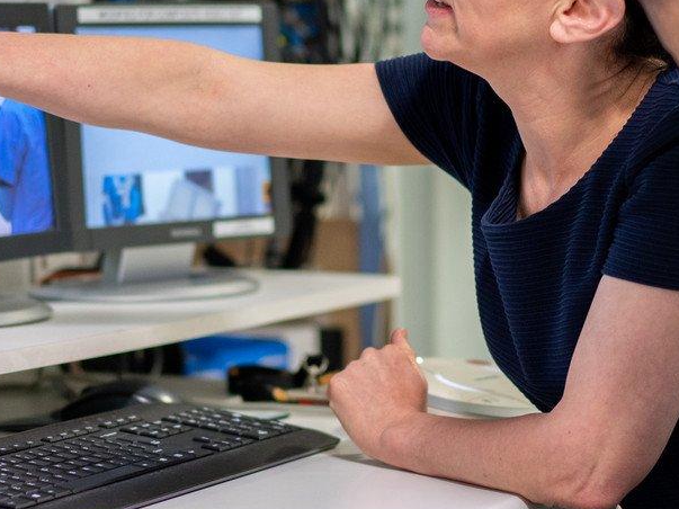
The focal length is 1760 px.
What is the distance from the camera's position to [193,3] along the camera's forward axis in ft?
7.29

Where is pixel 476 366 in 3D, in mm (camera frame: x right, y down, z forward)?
(167, 136, 2156)

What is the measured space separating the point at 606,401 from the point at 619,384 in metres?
0.02

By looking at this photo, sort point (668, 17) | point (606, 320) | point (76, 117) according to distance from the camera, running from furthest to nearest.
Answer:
point (76, 117) > point (606, 320) > point (668, 17)

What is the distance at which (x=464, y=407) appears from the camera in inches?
73.9

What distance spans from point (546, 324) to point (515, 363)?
9 cm

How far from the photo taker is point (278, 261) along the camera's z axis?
290cm

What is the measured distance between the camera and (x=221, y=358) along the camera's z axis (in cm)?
259

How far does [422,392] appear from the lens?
5.42 ft

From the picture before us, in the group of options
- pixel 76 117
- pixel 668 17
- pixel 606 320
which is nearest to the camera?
pixel 668 17

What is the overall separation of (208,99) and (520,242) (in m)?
0.37

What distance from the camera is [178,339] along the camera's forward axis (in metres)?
1.91

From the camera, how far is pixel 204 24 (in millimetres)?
2239

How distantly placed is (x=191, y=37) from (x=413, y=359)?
712 millimetres

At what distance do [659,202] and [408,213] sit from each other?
87.4 inches

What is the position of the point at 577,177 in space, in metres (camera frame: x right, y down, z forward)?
(0.21, -0.07, 1.59)

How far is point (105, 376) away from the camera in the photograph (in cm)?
227

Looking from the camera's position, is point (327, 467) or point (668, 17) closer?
point (668, 17)

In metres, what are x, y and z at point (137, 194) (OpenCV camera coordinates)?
(-0.25, -0.07, 2.16)

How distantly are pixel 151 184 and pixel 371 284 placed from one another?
33 centimetres

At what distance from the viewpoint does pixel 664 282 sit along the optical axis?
54.9 inches

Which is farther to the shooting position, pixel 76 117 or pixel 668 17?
pixel 76 117

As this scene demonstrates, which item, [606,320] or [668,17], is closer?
[668,17]
